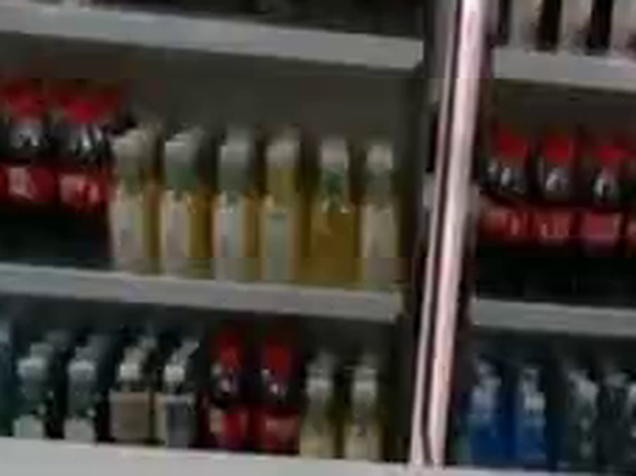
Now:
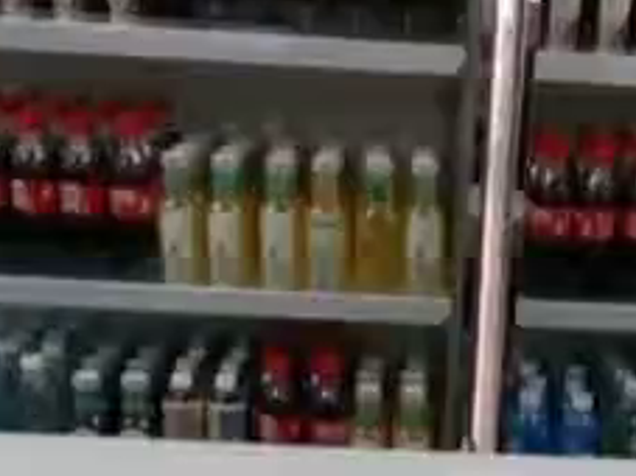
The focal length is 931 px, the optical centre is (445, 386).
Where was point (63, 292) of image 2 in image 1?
[9, 278]
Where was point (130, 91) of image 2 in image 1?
[82, 74]
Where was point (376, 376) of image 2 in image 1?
[328, 372]
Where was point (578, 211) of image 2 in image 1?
[535, 211]
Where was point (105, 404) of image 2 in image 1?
[50, 392]
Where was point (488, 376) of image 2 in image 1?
[440, 376]
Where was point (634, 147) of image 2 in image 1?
[594, 148]
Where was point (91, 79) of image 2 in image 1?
[46, 60]
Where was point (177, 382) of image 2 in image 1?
[125, 372]
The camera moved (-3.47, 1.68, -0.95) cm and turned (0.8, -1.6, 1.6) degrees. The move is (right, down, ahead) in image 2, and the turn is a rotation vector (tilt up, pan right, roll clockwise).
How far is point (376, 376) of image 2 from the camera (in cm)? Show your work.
Match in image 1: (328, 372)
Lens distortion: small
Without the rotation = (328, 372) rotated by (-0.8, 1.6, -1.6) degrees = (354, 388)
Shift in x = 354 - 376 = -22 px
Pixels from centre = 354 - 445 = -91 px
Depth = (focal length * move right - pixels from centre * move ahead) / shift = (931 * (-3.47) - (-91) * (-0.95)) / (-22) = (-3230.57 - 86.45) / (-22) = -3317.02 / (-22) = 150.8 cm
